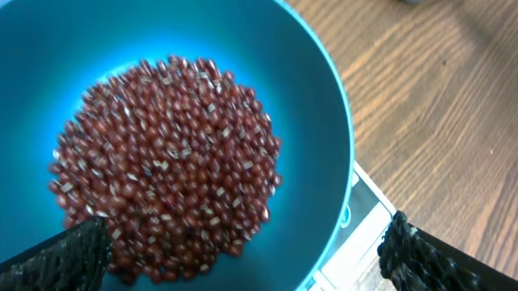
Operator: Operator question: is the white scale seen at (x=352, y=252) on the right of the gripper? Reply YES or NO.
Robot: YES
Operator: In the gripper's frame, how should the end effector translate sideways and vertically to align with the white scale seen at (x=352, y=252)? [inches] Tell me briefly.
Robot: Move the gripper 2.8 inches right and 3.6 inches down.
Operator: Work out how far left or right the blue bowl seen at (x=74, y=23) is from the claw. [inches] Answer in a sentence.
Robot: Relative to the jaws, the side-to-side position of the blue bowl seen at (x=74, y=23) is 3.7 inches left.
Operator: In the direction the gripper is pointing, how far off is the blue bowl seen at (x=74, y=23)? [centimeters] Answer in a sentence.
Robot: The along-axis distance from the fingertips to the blue bowl seen at (x=74, y=23) works out to 8.9 centimeters.
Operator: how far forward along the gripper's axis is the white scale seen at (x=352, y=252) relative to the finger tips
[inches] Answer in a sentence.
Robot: The fingertips would draw even with the white scale seen at (x=352, y=252) after a forward move of 2.8 inches.
